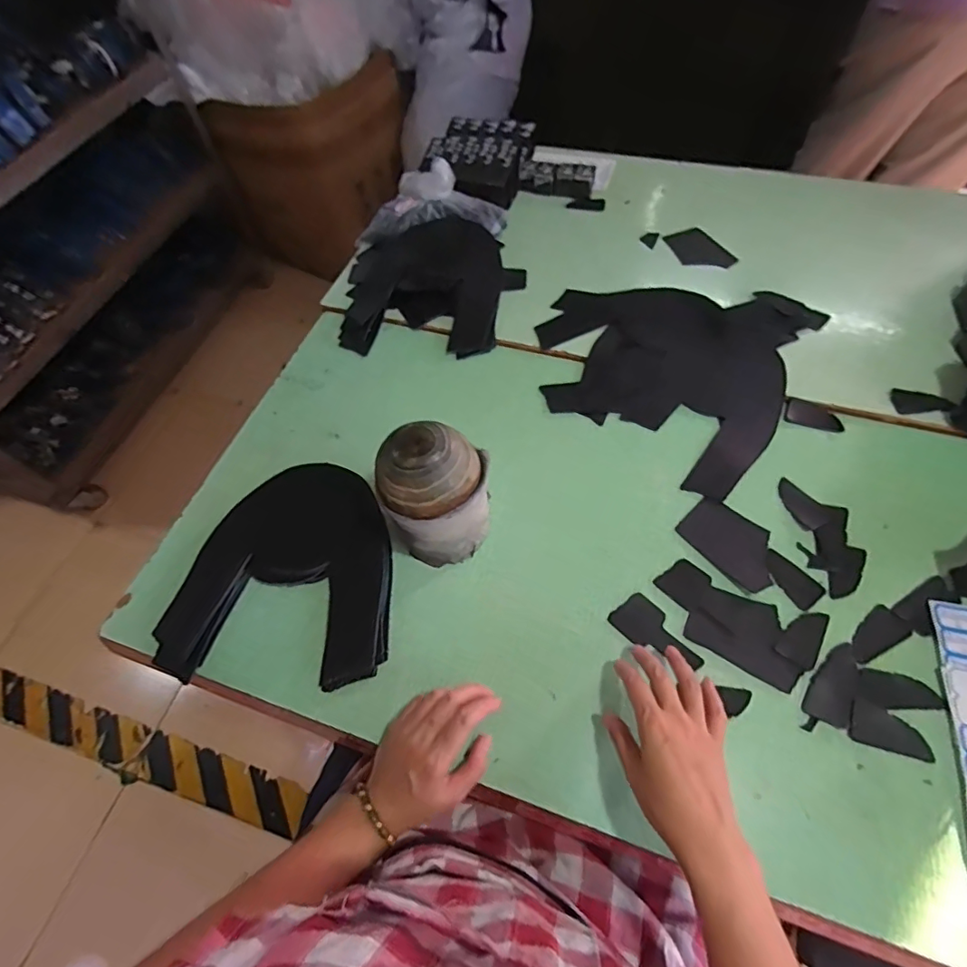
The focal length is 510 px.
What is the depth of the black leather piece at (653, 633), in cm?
52.1
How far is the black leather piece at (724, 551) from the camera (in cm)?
56.6
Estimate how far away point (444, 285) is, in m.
0.767
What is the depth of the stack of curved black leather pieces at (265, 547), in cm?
57.1
